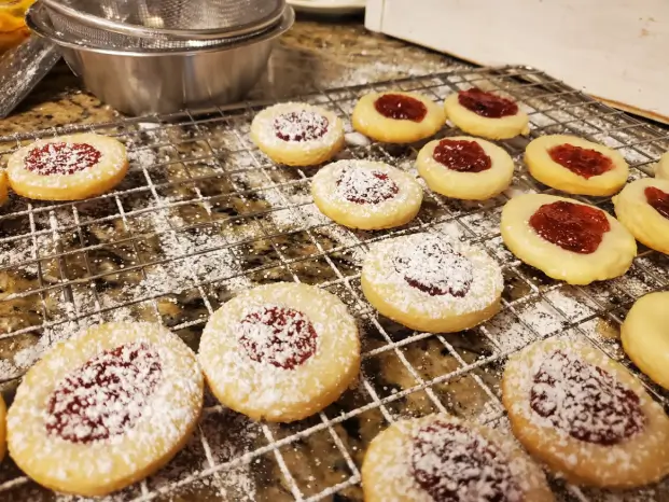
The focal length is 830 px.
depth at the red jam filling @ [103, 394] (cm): 21.0
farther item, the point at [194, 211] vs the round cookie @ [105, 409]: point at [194, 211]
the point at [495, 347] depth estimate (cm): 24.3
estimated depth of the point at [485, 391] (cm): 22.9
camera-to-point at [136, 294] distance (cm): 25.0
